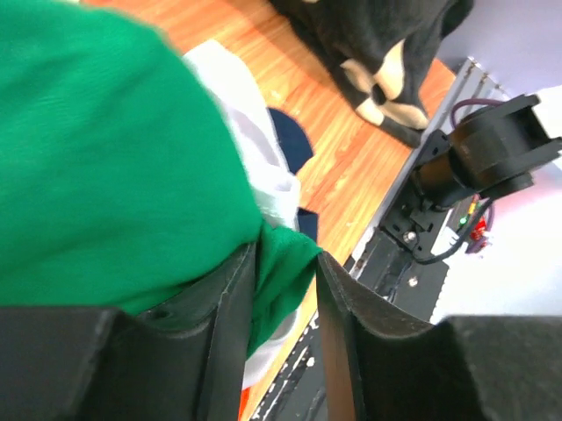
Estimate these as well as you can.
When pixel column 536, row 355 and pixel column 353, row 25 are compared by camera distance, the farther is pixel column 353, row 25.
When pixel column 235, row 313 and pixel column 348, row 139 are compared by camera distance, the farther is pixel column 348, row 139.
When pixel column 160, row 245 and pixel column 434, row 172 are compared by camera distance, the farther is pixel column 434, row 172.
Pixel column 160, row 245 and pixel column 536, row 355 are 0.101 metres apart.
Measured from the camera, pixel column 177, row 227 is 0.112 metres away.
